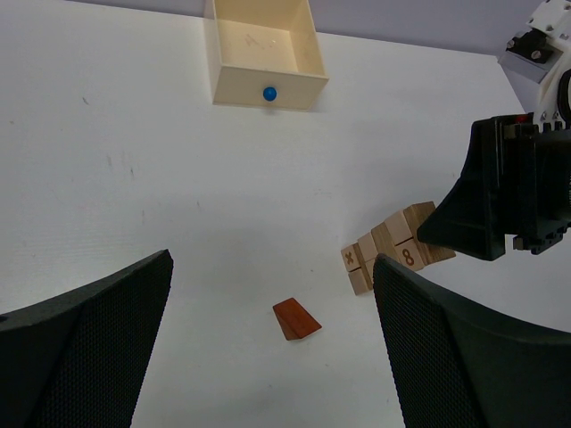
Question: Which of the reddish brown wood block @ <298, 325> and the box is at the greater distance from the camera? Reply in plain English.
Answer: My answer is the box.

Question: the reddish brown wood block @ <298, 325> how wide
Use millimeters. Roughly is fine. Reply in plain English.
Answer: About 34 millimeters, judging by the image.

